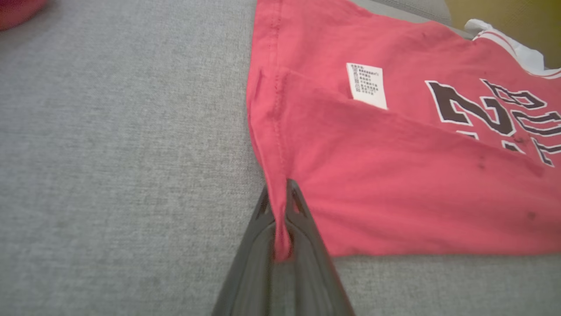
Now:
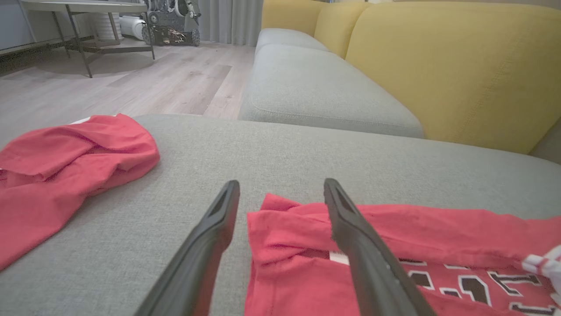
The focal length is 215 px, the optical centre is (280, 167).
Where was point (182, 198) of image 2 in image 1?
[97, 63]
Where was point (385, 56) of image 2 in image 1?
out of view
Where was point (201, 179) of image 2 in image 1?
[135, 33]
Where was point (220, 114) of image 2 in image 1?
out of view
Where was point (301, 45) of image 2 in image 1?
out of view
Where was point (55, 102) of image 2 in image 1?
out of view
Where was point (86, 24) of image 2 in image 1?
out of view
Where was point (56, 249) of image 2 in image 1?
out of view
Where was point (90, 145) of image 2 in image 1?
out of view
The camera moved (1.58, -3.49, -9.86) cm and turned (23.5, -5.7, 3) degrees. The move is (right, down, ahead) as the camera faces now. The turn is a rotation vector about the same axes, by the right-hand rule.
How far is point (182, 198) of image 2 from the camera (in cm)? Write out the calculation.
Match in image 1: (97, 63)
Lens distortion: too large to triangulate
Estimated depth ≈ 23.9 cm
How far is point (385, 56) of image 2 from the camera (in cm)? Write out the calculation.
Match in image 1: out of view, so can't triangulate
Estimated depth ≈ 95.8 cm
